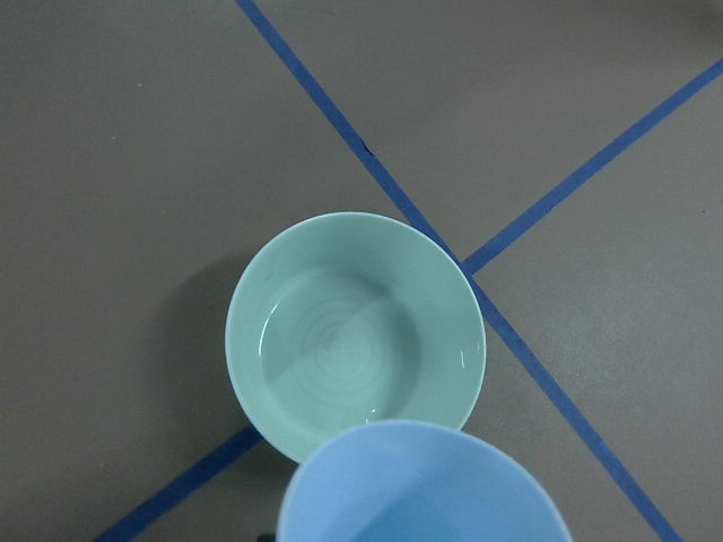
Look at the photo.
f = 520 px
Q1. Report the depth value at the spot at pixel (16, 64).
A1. 28.3 cm.

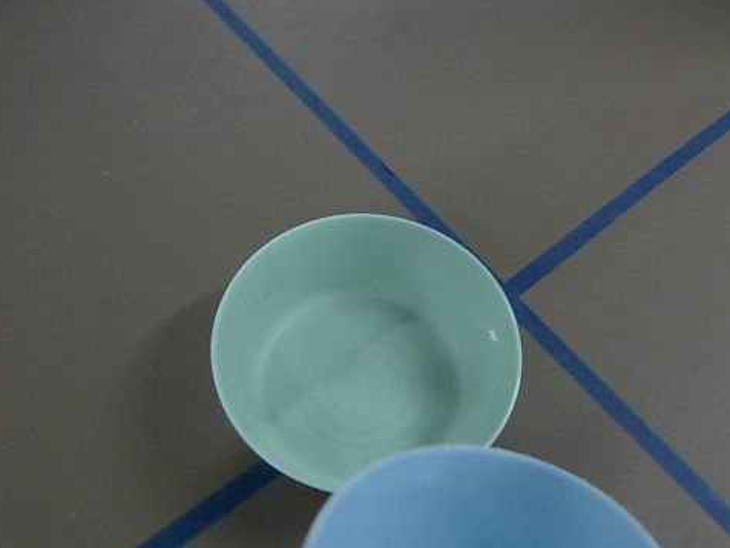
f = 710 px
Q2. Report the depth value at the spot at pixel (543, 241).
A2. 36.6 cm.

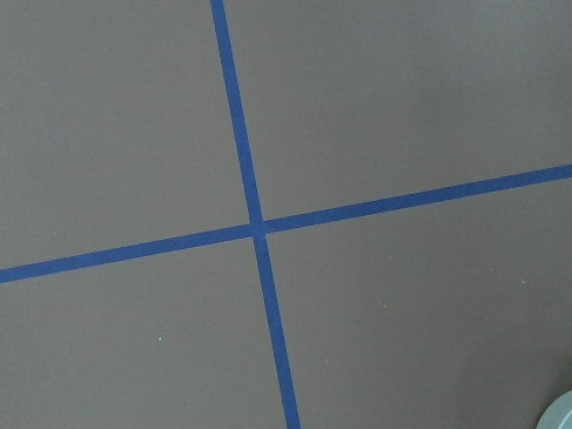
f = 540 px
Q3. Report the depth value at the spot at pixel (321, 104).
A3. 43.0 cm.

